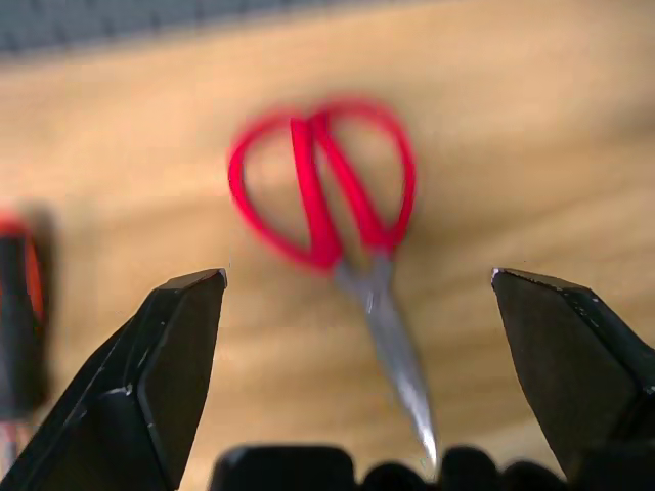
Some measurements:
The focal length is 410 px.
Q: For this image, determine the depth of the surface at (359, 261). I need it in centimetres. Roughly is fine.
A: 19 centimetres.
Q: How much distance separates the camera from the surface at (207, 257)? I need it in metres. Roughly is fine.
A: 0.19 metres.
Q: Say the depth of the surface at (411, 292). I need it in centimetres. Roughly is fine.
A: 19 centimetres.
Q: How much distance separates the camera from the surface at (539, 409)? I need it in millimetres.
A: 83 millimetres.
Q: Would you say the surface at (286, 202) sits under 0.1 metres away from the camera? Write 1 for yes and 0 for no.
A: 0
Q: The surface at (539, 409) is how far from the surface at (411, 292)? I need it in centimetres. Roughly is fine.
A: 10 centimetres.
